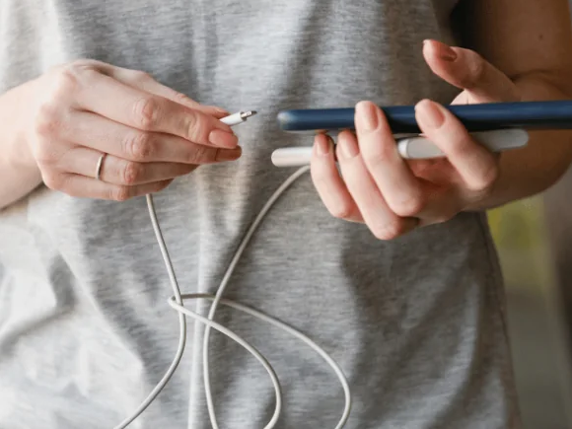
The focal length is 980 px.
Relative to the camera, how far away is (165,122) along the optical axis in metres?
0.57

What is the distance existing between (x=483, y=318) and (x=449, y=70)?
11.3 inches

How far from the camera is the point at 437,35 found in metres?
0.75

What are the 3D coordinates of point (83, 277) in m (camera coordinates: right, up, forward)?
(-0.15, -0.05, 0.70)

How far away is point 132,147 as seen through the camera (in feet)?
1.90

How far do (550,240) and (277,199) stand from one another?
159 inches

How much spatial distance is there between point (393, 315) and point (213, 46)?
238 mm

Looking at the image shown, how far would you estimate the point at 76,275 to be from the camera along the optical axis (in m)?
0.70

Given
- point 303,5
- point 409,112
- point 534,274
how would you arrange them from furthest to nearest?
point 534,274 > point 303,5 > point 409,112

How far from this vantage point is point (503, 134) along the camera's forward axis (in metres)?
0.56

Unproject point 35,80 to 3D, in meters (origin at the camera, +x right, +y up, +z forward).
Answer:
(-0.16, 0.09, 0.63)

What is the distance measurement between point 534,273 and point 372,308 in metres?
3.56

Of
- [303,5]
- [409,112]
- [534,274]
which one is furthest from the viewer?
[534,274]

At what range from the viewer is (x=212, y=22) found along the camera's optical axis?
69cm

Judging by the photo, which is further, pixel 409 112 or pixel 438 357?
pixel 438 357

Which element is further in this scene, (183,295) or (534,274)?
(534,274)

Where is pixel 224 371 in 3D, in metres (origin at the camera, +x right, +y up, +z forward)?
(-0.04, -0.11, 0.71)

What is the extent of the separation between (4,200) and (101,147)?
19 centimetres

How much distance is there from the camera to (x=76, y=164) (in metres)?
0.61

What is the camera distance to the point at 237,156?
24.4 inches

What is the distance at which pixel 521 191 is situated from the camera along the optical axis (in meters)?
0.77

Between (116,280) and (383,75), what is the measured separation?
24 centimetres

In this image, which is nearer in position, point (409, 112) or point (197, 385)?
point (409, 112)
